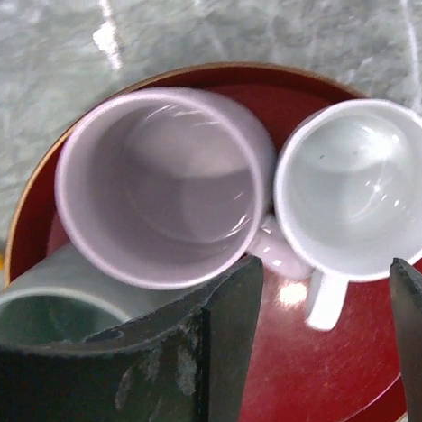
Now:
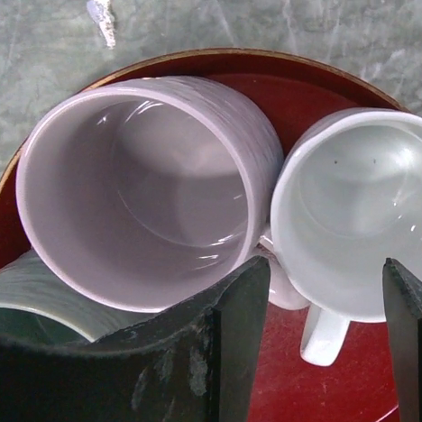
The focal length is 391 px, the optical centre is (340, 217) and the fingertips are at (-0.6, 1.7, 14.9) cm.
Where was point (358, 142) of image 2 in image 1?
[340, 137]
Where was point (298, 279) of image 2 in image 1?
[301, 253]
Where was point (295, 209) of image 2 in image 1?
[292, 199]
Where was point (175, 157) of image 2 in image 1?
[179, 161]
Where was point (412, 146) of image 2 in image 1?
[388, 137]
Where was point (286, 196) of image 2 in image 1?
[283, 187]
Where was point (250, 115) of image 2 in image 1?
[246, 119]
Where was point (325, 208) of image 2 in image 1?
[316, 198]
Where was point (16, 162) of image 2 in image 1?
[42, 172]
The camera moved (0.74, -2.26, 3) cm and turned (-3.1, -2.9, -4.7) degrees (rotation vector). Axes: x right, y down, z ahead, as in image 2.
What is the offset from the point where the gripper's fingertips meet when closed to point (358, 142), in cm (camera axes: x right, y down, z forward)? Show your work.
Match in image 1: (340, 137)
Lens distortion: small
With the camera's turn undone = (340, 137) rotated by (3.1, 2.9, 4.7) degrees = (367, 116)
Disparity in y = 116 - 142 = -26 px
Pixels from centre = 116 - 217 = -101 px
Depth = (focal length × move down - pixels from centre × move ahead) / disparity = (391 × (-2.26) - (-101) × 3) / (-26) = (-883.66 - (-303)) / (-26) = -580.66 / (-26) = 22.3 cm
Right of the camera = (x - centre x) × depth / focal length = (358 - 340) × 22.3 / 391 = 1.0 cm
Down from the camera = (y - centre y) × depth / focal length = (142 - 217) × 22.3 / 391 = -4.3 cm
Offset = (right, down, depth) - fingertips = (1.0, -4.3, 22.3) - (-0.6, 1.7, 14.9) = (1.6, -6.0, 7.4) cm
Between the fingers? no
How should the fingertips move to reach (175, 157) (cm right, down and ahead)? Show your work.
Match in image 1: (179, 161)
Lens distortion: small
With the camera's turn undone = (179, 161) rotated by (3.1, 2.9, 4.7) degrees = (206, 128)
Disparity in x = 206 - 175 = 31 px
Pixels from centre = 206 - 340 = -134 px
Depth = (focal length × move right - pixels from centre × move ahead) / disparity = (391 × 0.74 - (-134) × 3) / 31 = (289.34 - (-402)) / 31 = 691.34 / 31 = 22.3 cm
Right of the camera = (x - centre x) × depth / focal length = (175 - 340) × 22.3 / 391 = -9.4 cm
Down from the camera = (y - centre y) × depth / focal length = (157 - 217) × 22.3 / 391 = -3.4 cm
Offset = (right, down, depth) - fingertips = (-9.4, -3.4, 22.3) - (-0.6, 1.7, 14.9) = (-8.8, -5.1, 7.4) cm
Between the fingers? no
